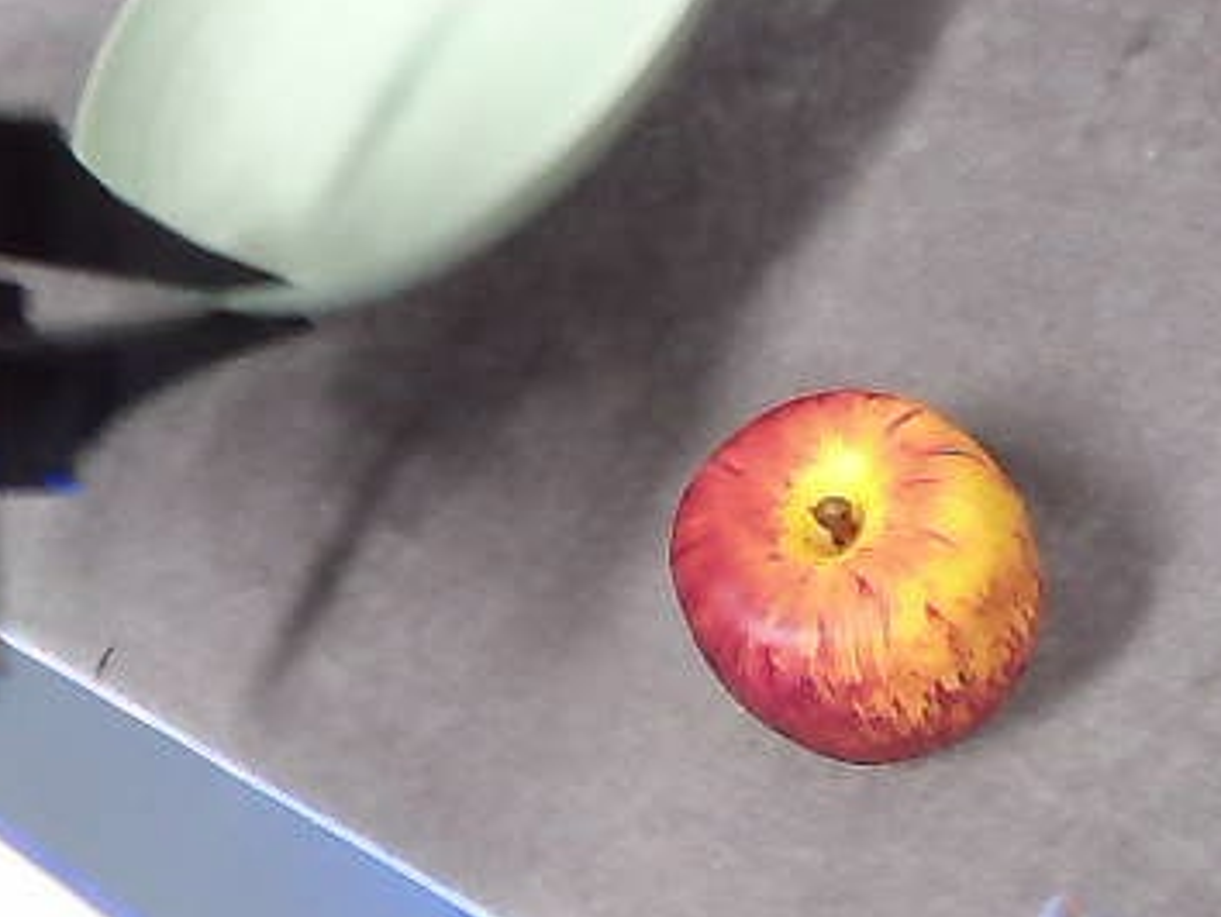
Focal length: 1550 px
true distance the green plate at [405, 25] to the apple at [857, 577]: 222 mm
the apple est. width: 75 mm
farther item, the apple vs the green plate: The green plate
